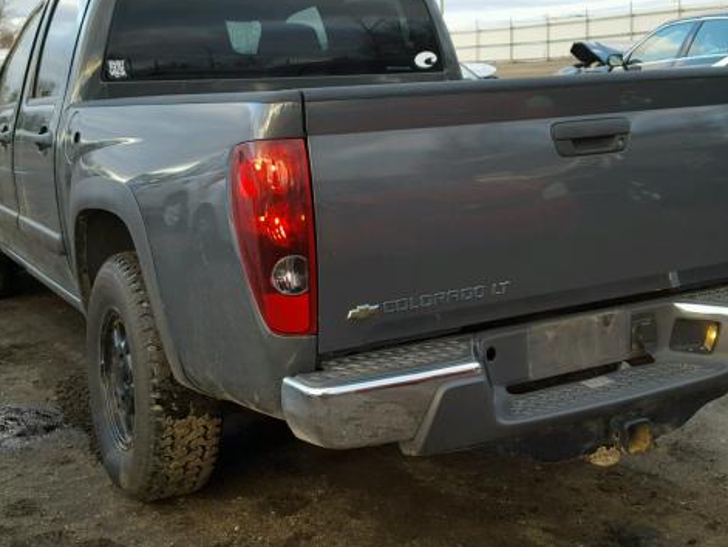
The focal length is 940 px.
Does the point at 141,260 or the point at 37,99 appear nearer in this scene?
the point at 141,260

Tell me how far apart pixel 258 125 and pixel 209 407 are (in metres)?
1.13

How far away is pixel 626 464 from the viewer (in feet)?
11.3

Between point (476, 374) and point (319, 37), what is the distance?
2310mm

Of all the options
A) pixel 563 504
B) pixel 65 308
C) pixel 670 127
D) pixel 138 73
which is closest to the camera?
pixel 670 127

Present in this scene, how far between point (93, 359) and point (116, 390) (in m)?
0.15

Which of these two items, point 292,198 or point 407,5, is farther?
point 407,5

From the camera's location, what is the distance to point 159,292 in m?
2.76

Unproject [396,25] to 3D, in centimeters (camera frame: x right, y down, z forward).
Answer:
(15, -118, 445)

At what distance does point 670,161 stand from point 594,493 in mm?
1218

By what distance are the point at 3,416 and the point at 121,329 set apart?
3.96 ft

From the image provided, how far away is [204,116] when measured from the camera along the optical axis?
99.1 inches

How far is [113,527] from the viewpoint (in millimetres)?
3137

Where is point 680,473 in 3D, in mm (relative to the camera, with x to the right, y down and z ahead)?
(1120, 707, 3336)

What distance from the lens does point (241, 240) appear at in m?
2.31

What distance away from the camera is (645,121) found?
8.63 ft

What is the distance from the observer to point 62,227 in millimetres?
3805

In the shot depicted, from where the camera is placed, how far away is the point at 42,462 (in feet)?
12.0

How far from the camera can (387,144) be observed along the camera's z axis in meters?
2.30

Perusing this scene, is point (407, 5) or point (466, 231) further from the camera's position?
point (407, 5)

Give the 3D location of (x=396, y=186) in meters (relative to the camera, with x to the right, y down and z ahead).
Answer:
(0.08, -0.22, 2.31)

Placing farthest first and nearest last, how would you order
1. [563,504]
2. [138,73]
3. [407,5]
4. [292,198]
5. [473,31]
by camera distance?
[473,31] → [407,5] → [138,73] → [563,504] → [292,198]

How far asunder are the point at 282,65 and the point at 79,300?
4.32ft
